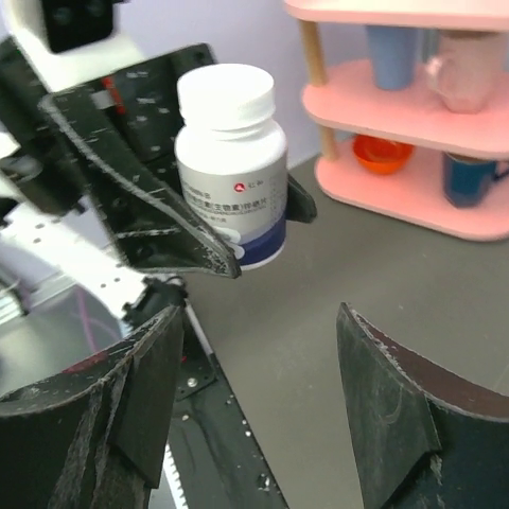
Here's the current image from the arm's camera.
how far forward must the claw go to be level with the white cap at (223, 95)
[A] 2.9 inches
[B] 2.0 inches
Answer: A
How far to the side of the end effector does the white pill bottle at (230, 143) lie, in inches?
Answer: 0.5 inches left
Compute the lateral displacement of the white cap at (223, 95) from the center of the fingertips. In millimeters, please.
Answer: 15 millimeters left
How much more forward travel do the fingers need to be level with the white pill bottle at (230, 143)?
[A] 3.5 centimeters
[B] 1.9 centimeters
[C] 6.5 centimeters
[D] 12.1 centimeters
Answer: C
